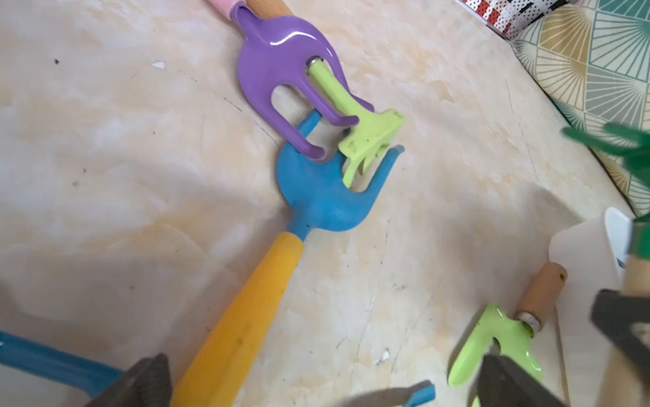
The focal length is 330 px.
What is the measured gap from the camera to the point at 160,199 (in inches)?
6.93

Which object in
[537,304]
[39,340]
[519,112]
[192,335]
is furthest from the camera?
[519,112]

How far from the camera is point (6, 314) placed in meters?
0.132

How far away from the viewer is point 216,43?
8.97 inches

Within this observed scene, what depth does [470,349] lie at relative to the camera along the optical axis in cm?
26.2

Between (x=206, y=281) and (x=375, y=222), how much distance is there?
13.0cm

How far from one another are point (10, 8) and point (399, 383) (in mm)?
295

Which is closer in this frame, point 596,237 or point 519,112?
point 596,237

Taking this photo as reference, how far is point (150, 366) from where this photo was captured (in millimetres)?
96

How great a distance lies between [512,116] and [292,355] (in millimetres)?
434

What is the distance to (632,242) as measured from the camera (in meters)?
0.170

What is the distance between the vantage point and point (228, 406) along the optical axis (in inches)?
5.85

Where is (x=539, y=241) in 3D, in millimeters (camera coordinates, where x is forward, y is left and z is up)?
(383, -242, -39)

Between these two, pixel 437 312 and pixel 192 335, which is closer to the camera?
pixel 192 335

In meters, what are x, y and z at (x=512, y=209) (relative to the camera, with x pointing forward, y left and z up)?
(0.373, -0.208, -0.005)

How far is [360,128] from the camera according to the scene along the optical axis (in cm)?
23.2

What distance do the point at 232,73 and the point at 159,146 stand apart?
76 millimetres

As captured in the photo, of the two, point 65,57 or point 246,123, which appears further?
point 246,123

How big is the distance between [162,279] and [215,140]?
0.082 m

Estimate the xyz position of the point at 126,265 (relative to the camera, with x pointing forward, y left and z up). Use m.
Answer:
(0.159, 0.094, -0.027)

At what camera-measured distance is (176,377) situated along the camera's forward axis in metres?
0.157

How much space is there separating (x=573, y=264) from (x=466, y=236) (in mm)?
131

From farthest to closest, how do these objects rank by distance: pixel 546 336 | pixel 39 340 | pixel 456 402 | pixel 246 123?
pixel 546 336
pixel 456 402
pixel 246 123
pixel 39 340
